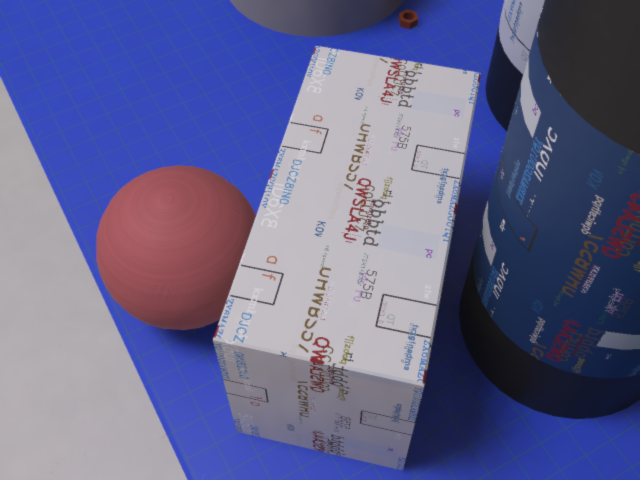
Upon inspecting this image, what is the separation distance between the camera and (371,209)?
27.7cm

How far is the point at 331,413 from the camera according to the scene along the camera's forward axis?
0.911 feet

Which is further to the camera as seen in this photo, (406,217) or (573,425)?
(573,425)

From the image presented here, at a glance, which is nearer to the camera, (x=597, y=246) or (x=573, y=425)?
(x=597, y=246)

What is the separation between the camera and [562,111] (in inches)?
8.22

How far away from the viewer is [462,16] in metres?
0.452

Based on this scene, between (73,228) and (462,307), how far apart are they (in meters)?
0.182

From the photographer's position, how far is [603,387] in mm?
295

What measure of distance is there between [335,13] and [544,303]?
0.749 ft

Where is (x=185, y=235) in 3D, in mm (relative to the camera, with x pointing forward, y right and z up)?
(295, -49, 2)

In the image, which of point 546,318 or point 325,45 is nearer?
point 546,318

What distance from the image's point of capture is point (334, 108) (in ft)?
0.995

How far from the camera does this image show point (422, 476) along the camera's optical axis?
0.308 m

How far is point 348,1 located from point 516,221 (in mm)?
215

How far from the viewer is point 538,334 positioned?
0.918ft

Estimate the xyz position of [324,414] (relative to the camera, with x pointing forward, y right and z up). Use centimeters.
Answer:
(28.0, 0.2, -6.1)

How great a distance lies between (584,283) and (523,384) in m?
0.079
